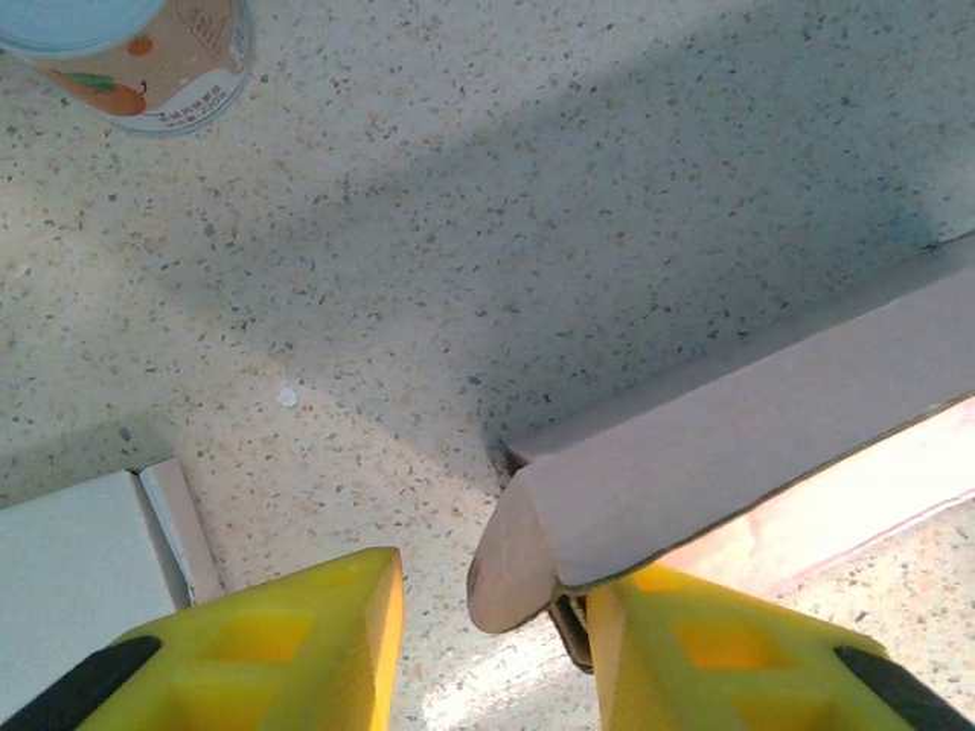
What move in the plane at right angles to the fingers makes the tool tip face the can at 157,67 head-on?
left: 10.9cm, up: 7.2cm
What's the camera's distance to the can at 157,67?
18.7cm
